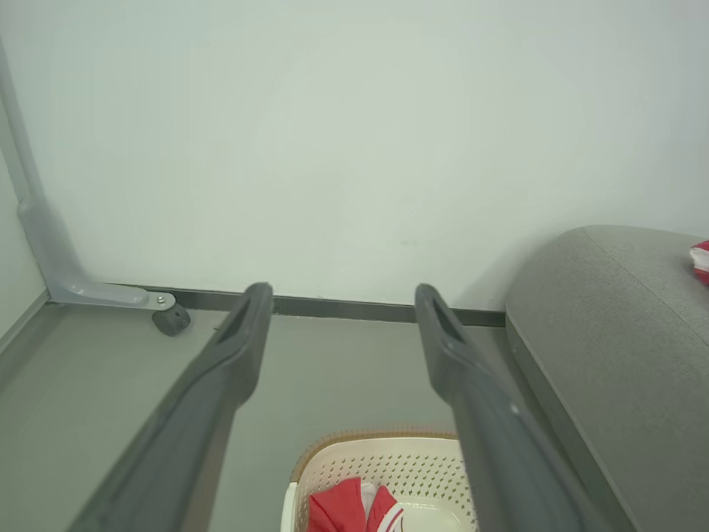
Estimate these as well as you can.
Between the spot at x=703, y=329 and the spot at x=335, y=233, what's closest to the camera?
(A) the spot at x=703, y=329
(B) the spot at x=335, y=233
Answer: (A)
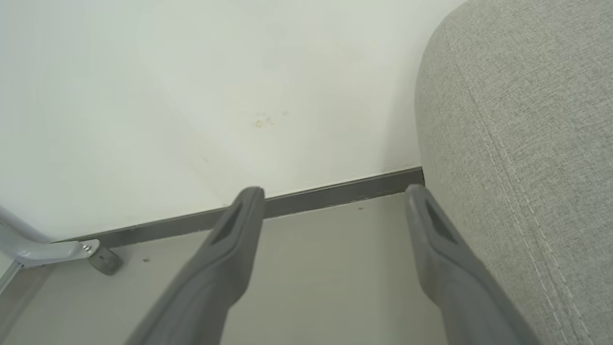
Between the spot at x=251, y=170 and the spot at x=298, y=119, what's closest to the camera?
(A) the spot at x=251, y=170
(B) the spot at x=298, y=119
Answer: (B)
